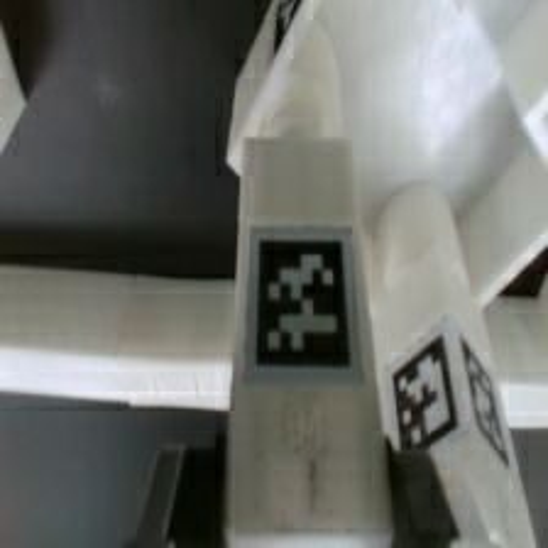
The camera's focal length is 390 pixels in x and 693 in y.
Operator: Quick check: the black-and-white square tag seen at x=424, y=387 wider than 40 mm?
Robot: No.
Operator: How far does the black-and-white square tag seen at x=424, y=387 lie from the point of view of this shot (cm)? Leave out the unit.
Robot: 12.8
